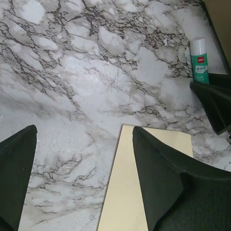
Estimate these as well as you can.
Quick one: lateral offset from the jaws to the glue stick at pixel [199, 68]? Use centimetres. right by 15.7
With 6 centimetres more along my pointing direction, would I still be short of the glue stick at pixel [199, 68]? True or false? true
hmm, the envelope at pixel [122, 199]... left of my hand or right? right
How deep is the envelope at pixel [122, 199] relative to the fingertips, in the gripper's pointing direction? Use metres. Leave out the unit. 0.006
